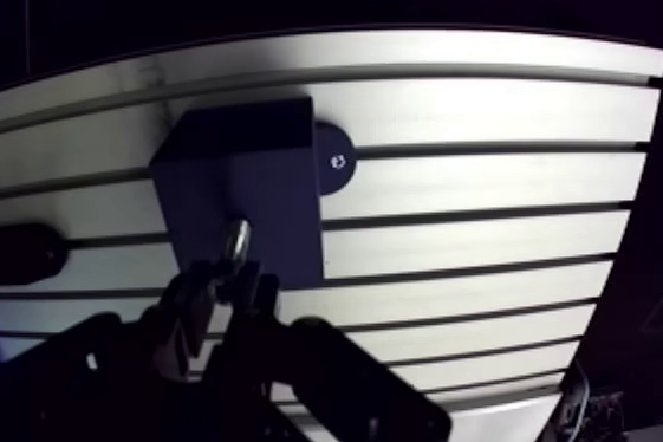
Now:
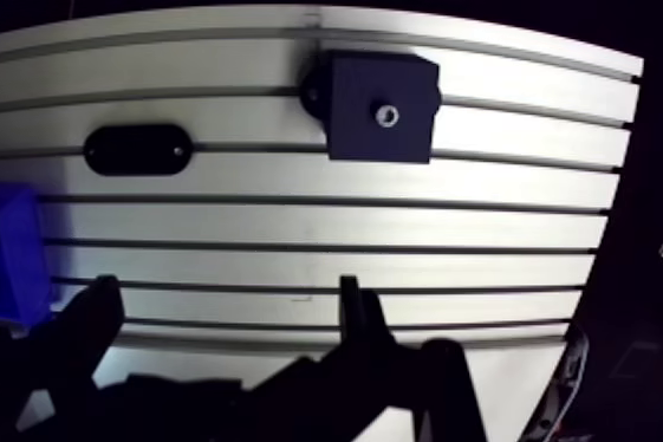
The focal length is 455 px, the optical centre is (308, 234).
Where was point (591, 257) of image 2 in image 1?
[593, 304]
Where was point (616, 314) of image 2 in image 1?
[643, 271]
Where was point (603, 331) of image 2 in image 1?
[630, 289]
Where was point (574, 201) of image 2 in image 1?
[568, 250]
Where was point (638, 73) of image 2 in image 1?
[659, 72]
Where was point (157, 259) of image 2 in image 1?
hidden
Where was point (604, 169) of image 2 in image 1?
[610, 205]
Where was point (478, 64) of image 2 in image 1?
[407, 95]
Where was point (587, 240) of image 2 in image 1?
[587, 289]
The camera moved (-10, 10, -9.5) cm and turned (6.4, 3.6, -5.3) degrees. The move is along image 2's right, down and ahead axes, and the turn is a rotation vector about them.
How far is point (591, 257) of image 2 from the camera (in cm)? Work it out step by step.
Match in image 1: (593, 304)
Lens distortion: too large to triangulate
Depth ≈ 44.8 cm
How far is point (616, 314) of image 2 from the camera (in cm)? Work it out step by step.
Match in image 1: (643, 271)
Lens distortion: too large to triangulate
Depth ≈ 177.2 cm
